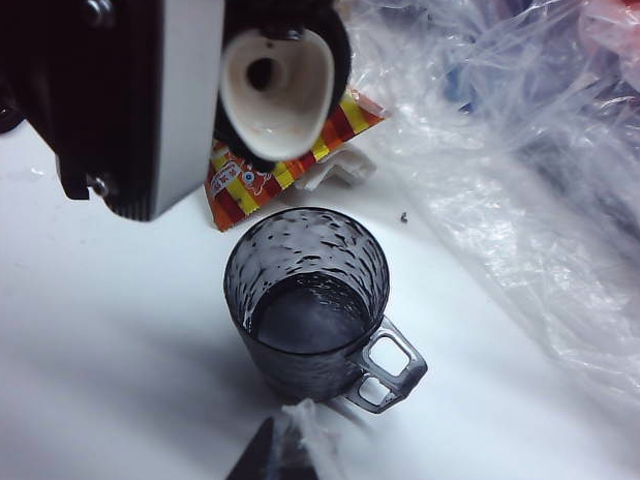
Would you say point (549,252) sits under 15 cm away from the camera?
No.
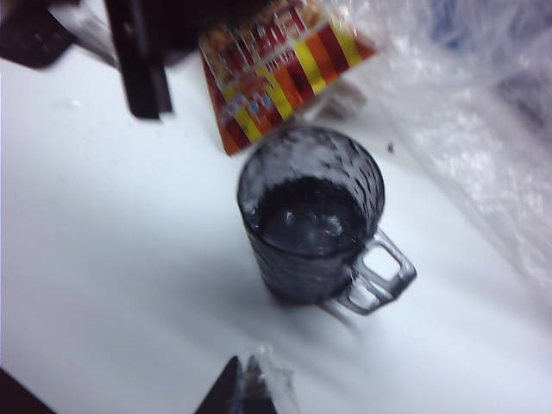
Would you say point (454,267) sits under 10 cm away from the camera?
No.
